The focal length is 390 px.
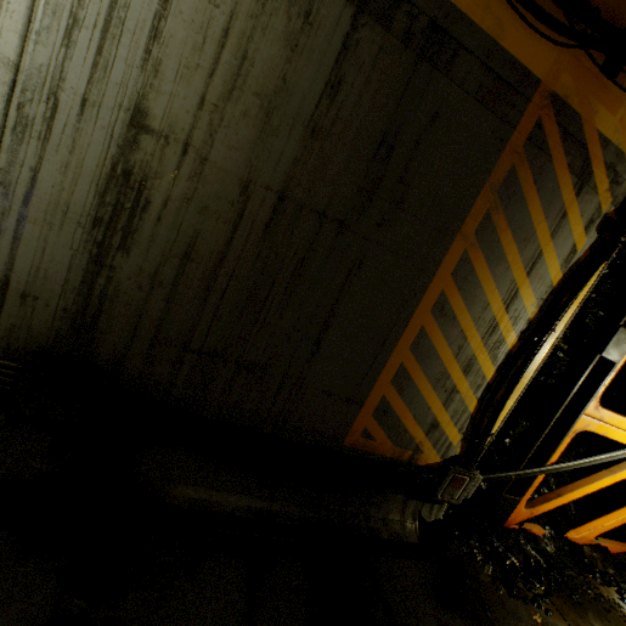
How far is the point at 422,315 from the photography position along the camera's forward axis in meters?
4.38

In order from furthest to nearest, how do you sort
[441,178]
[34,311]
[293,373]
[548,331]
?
[548,331]
[293,373]
[441,178]
[34,311]

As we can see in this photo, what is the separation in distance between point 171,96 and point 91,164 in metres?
0.84

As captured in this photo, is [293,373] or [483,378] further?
[483,378]

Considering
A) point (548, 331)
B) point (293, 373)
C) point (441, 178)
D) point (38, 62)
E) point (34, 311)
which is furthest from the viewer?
point (548, 331)

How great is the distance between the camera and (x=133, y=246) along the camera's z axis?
138 inches

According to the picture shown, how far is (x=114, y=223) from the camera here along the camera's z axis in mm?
3426

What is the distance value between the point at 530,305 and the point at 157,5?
469 cm

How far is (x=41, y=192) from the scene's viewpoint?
325 cm

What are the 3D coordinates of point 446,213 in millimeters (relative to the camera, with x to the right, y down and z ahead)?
(1400, -1028, 4039)

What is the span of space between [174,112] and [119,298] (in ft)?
5.44

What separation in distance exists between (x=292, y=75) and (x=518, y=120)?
2285mm

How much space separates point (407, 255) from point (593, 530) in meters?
6.70

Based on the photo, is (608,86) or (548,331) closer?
(608,86)

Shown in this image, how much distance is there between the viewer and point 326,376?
14.3ft

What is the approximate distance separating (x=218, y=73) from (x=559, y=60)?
10.6 ft

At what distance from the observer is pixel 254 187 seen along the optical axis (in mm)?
3568

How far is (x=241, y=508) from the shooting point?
4354mm

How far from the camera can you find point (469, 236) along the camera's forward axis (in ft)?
13.7

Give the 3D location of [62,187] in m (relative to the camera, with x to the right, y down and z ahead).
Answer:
(-2.00, -0.99, 3.27)

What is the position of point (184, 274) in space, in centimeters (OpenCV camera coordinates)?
(-119, -35, 368)

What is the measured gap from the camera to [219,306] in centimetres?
385

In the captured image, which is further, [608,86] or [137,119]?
[608,86]
